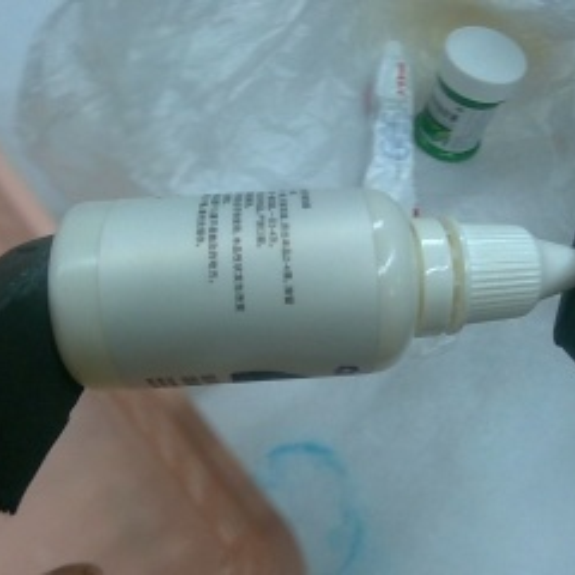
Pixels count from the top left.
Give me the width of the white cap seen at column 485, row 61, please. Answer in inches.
About 1.5 in across.
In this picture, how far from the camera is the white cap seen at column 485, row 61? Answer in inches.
9.6 in.
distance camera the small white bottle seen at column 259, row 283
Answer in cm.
That's 6.7 cm.
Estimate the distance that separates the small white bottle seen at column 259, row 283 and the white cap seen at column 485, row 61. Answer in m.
0.225 m
